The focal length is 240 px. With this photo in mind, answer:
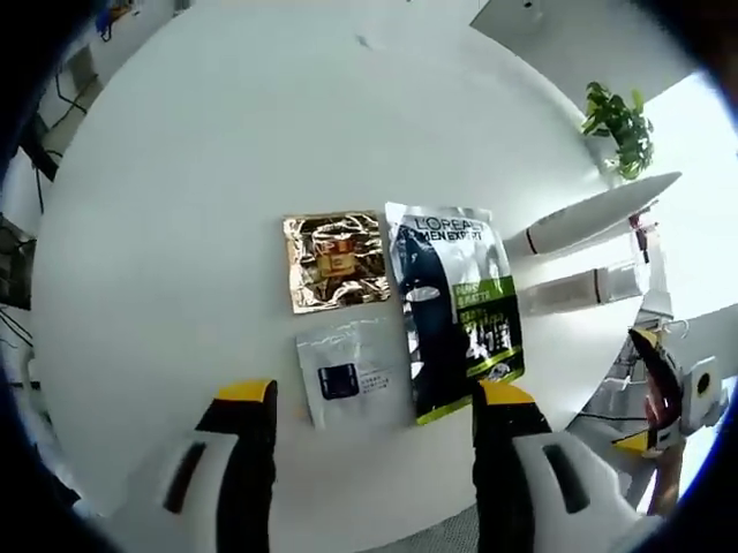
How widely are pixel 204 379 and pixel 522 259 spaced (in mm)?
280

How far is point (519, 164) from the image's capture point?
0.822 feet

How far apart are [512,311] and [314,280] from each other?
16.7 cm

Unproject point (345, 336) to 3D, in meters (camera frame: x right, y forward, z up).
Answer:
(-0.017, 0.145, -0.037)

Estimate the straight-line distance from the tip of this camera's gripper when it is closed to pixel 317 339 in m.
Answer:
0.037

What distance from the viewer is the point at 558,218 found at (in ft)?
0.469

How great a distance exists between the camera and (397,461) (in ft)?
0.446

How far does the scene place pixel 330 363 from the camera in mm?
139

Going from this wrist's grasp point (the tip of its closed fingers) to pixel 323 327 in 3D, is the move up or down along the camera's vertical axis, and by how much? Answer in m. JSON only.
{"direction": "up", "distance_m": 0.020}

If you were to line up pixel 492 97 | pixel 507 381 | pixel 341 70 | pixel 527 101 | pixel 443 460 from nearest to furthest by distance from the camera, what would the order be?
pixel 443 460 → pixel 507 381 → pixel 341 70 → pixel 492 97 → pixel 527 101

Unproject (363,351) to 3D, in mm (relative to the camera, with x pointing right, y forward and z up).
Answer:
(-6, 147, -47)

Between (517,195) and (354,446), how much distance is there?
0.939 feet

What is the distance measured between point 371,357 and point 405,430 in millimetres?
60

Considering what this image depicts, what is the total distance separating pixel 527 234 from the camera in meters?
0.175

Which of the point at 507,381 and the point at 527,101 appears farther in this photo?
the point at 527,101

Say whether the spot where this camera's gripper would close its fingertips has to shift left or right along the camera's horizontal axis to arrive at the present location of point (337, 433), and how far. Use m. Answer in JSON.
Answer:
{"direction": "left", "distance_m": 0.020}

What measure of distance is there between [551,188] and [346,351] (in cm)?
35.5

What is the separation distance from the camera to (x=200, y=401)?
0.354 feet

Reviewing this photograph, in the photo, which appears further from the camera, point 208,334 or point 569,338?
point 569,338

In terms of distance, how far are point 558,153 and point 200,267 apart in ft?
1.853

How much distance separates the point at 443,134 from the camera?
212 mm

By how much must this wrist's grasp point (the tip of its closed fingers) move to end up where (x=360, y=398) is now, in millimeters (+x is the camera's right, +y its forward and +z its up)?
(-6, 15, -26)

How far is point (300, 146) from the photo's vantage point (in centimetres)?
16.2

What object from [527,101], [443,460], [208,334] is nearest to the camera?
[208,334]

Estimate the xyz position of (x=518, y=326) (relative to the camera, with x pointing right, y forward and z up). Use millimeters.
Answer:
(130, 188, -45)

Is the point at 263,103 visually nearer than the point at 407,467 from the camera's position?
No

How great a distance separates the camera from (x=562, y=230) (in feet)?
0.465
